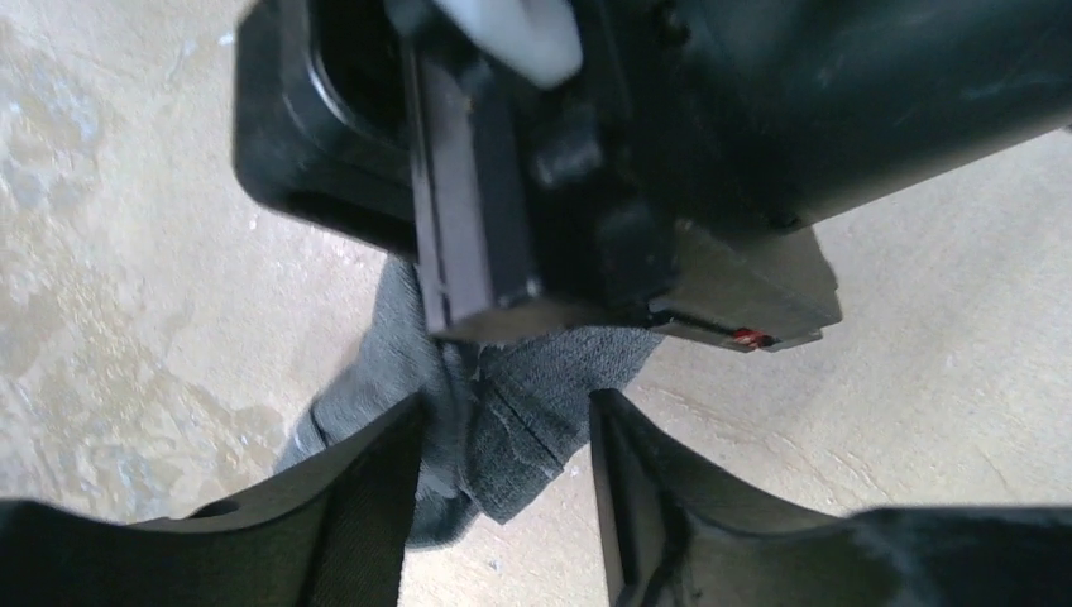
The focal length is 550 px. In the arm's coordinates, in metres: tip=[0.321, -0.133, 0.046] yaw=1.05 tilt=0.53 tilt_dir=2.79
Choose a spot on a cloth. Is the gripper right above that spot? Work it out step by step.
Cloth: at (503, 392)
Spot straight below the gripper: (519, 389)
Error right in the image ≈ -0.005 m
Error up in the image ≈ -0.002 m
Image right, in the arm's axes = (cos(yaw), sin(yaw)) = (cos(1.05), sin(1.05)) = (0.498, 0.867)
Image up, in the arm's axes = (-sin(yaw), cos(yaw)) = (-0.867, 0.498)
Move = error right · image right + error up · image up = -0.005 · (0.498, 0.867) + (-0.002) · (-0.867, 0.498) = (-0.001, -0.005) m
Target = tip + move = (0.321, -0.133) + (-0.001, -0.005) = (0.320, -0.138) m
Distance to move = √((-0.001)² + (-0.005)²) = 0.005 m
Lined up (within 0.02 m)? 0.005 < 0.02, so yes
